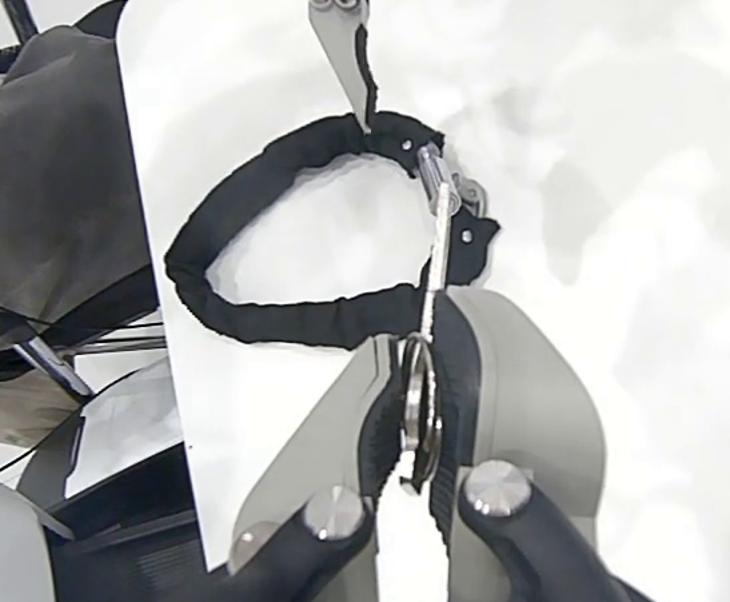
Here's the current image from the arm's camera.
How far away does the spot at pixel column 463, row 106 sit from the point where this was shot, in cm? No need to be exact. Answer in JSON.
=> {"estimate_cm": 42}
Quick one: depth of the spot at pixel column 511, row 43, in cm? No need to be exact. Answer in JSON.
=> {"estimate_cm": 41}
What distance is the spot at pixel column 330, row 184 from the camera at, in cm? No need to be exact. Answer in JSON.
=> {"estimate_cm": 46}
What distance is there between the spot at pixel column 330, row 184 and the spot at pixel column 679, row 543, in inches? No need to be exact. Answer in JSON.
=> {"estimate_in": 13}
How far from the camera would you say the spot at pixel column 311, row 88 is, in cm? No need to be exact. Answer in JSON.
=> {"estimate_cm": 49}
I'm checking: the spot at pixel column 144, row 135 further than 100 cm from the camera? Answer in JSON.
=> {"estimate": false}
